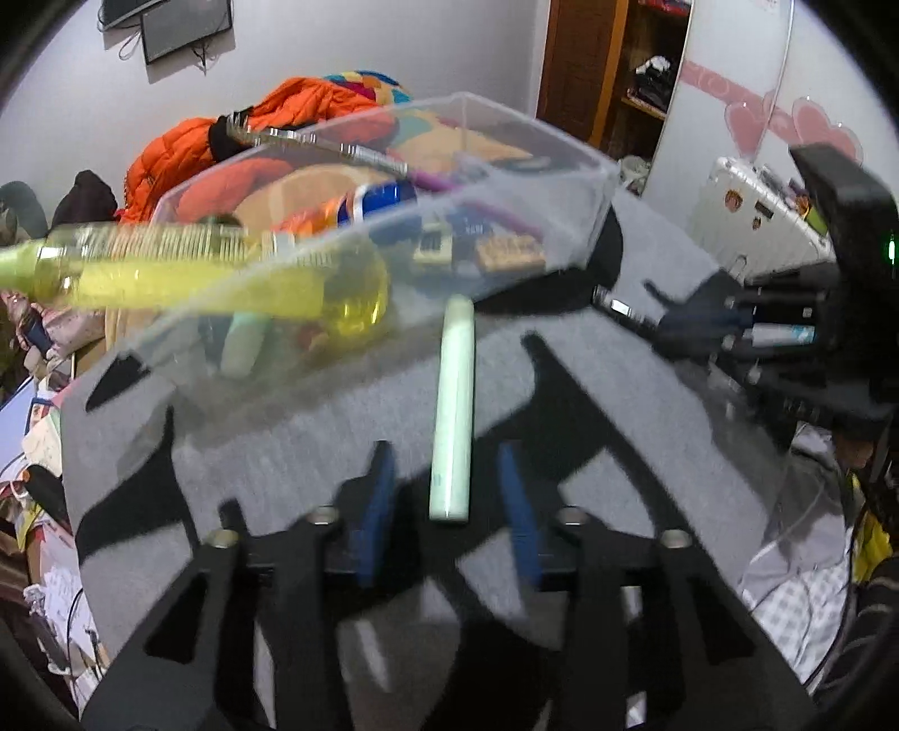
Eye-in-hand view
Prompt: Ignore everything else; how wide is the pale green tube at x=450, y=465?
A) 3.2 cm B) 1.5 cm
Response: B

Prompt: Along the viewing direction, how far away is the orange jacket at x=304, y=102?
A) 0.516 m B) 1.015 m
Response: A

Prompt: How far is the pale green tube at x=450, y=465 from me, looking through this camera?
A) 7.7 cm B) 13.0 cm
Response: B

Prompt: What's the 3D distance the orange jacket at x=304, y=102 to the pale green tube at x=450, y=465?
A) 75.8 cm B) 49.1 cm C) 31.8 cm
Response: A

